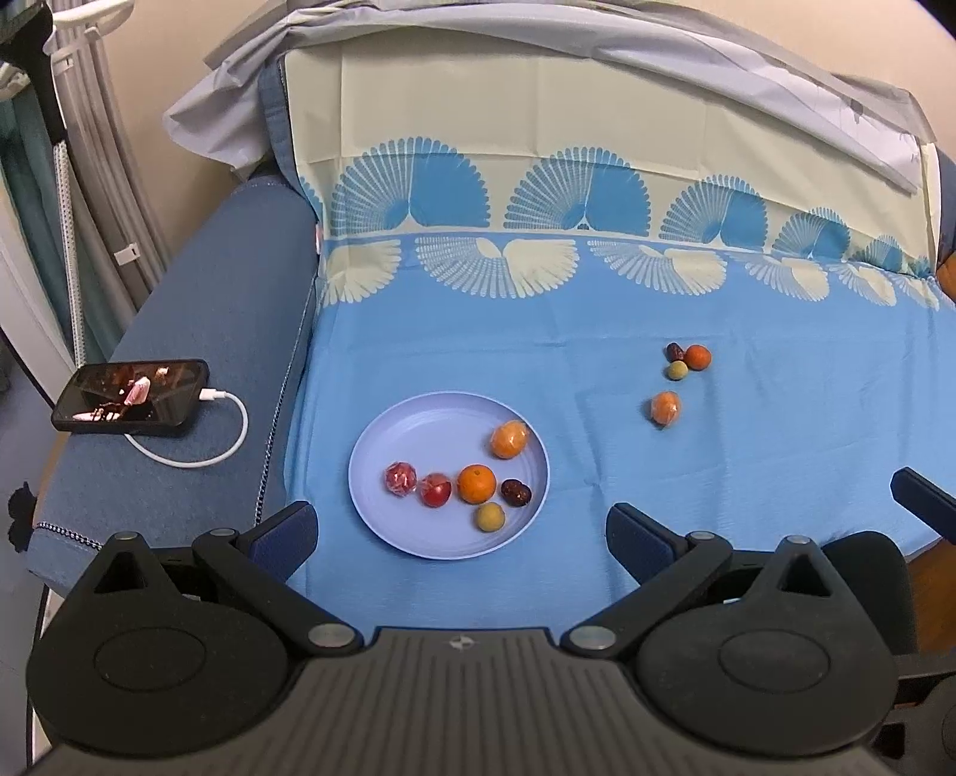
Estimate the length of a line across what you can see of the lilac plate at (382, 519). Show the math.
Actual span ≈ 20.1 cm
Edge pixels: (348, 476), (548, 476)
Apparent span = 548 − 348 = 200 px
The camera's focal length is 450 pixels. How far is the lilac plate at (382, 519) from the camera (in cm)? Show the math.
Depth = focal length × actual span / apparent span = 450 × 20.1 / 200 = 45.2 cm
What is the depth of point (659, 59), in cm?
53.3
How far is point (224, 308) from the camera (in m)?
0.43
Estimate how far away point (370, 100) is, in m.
0.58
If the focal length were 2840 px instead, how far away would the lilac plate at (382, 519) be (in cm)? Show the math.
Depth = focal length × actual span / apparent span = 2840 × 20.1 / 200 = 285.4 cm
